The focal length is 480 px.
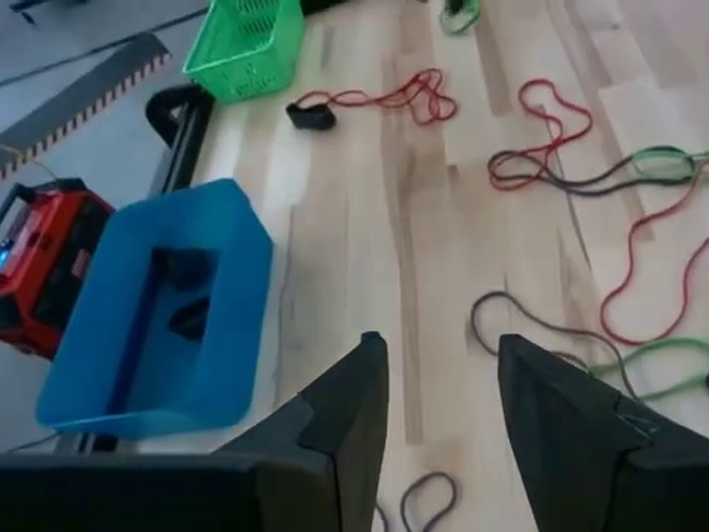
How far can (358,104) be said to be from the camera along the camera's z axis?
48.3cm

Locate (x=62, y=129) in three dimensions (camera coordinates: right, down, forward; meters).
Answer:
(-1.610, -0.758, 2.815)

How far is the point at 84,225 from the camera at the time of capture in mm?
1630

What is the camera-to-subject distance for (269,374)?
0.355 metres

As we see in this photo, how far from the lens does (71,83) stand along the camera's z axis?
3.124 m

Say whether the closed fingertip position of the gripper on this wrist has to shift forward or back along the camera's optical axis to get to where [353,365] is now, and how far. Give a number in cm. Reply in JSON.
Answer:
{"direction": "back", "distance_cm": 2.1}

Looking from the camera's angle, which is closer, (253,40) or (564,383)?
(564,383)

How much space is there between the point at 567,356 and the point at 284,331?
20.4 cm

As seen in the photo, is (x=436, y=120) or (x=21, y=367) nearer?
(x=436, y=120)

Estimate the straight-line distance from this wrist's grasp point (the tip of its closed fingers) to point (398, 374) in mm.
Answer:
213

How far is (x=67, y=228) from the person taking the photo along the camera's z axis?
1.568 metres

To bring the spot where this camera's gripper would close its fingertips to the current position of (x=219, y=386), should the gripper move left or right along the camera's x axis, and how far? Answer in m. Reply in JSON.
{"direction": "left", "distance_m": 0.106}

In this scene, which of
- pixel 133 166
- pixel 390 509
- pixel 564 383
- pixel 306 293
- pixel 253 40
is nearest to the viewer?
pixel 564 383

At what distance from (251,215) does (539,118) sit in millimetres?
247

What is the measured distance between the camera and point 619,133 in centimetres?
34.4

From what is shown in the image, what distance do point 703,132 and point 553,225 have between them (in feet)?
0.419

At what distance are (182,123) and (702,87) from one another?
1.662ft

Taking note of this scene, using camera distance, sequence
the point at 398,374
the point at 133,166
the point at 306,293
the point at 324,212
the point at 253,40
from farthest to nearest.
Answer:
the point at 133,166
the point at 253,40
the point at 324,212
the point at 306,293
the point at 398,374

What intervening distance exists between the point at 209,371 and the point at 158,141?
2289 millimetres

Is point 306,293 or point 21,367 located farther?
point 21,367

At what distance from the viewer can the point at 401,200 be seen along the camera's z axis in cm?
39.4

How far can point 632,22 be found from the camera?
1.307ft

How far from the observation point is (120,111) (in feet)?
8.759

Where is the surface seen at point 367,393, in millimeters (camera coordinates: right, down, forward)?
(2, 20, 76)

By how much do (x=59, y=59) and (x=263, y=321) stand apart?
151.26 inches

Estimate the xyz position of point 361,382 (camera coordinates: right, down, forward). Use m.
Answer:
(0.001, 0.019, 0.080)

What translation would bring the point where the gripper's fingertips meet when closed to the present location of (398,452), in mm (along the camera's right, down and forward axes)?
(6, 93, 180)
